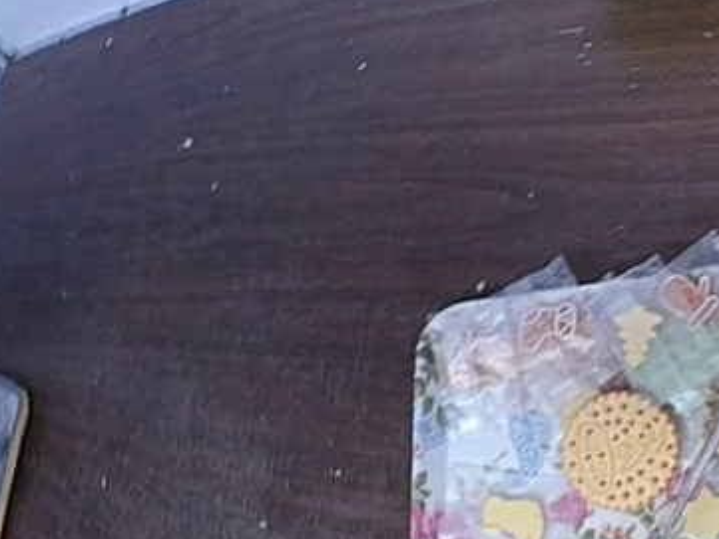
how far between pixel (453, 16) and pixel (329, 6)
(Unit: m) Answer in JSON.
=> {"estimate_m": 0.104}
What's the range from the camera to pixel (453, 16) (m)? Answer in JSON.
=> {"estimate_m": 0.406}
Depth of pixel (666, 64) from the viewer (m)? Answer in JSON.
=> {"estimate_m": 0.324}
